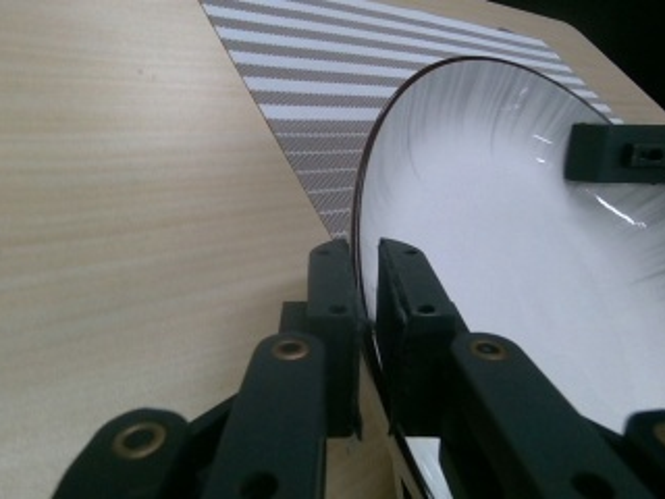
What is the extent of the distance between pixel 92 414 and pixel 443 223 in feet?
0.436

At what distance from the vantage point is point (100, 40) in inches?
8.52

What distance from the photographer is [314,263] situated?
0.096m

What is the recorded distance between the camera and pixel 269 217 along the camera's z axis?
0.198 m

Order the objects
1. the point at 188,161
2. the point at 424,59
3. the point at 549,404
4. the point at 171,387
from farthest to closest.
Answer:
the point at 424,59, the point at 188,161, the point at 171,387, the point at 549,404

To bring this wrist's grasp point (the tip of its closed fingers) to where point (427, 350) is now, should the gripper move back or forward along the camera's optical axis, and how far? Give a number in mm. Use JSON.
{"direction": "back", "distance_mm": 37}

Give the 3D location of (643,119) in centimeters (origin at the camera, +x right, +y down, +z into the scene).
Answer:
(37.5, -15.7, 55.1)

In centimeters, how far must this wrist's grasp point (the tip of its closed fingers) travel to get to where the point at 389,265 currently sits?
2.0

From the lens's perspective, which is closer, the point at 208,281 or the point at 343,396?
the point at 343,396

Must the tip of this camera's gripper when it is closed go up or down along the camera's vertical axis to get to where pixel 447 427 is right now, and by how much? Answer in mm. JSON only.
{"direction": "down", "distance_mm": 22}

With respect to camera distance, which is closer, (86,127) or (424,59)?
(86,127)

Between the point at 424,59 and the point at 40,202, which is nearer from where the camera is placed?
the point at 40,202

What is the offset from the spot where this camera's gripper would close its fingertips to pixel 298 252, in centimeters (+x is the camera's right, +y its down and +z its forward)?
(-2.1, -0.6, 8.0)

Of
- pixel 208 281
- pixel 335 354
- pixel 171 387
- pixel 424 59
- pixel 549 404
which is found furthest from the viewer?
pixel 424 59

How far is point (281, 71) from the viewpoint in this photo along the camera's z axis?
26.8cm

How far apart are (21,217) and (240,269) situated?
0.077m

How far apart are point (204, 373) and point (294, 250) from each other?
6.7cm

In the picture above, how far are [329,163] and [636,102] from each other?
53.9 centimetres

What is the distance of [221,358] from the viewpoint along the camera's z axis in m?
0.153

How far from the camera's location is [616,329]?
19.1cm

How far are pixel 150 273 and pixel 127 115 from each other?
8.2 centimetres

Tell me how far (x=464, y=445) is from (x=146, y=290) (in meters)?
0.122

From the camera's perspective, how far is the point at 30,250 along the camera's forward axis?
0.145 m

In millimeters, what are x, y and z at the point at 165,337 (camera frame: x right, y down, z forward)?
(-56, 29, 148)

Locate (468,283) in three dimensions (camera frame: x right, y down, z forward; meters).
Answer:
(0.051, 0.013, 0.170)

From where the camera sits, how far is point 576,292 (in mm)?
192

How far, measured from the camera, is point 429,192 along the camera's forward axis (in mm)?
173
